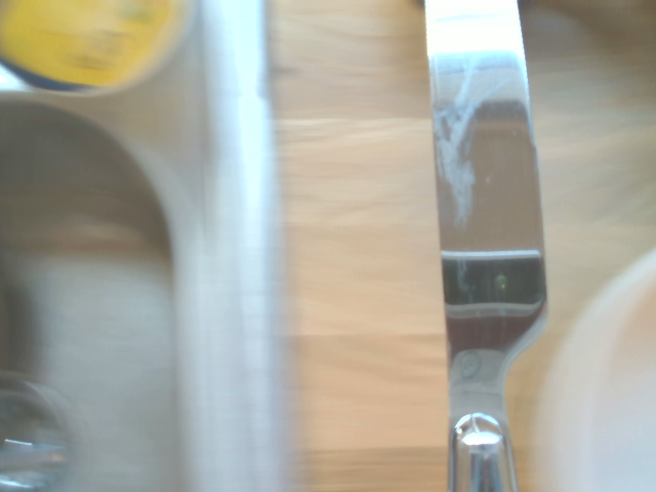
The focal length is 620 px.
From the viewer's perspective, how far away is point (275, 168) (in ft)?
0.962

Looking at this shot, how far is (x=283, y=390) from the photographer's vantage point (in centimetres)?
27.8

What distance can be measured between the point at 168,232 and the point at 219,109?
0.063 meters

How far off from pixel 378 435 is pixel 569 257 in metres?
0.118

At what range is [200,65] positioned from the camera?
11.78 inches

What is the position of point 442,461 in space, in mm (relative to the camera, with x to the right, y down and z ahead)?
(50, 97, 275)

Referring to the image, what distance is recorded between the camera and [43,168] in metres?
0.290

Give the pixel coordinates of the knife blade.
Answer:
(486,204)

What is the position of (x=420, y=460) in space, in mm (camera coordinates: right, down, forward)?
(40, 97, 274)

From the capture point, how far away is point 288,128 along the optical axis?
296mm

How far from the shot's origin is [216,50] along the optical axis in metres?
0.300

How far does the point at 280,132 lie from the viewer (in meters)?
0.296

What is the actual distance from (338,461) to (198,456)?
6.1 centimetres

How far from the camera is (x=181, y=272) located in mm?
286

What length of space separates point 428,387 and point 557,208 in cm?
10.1
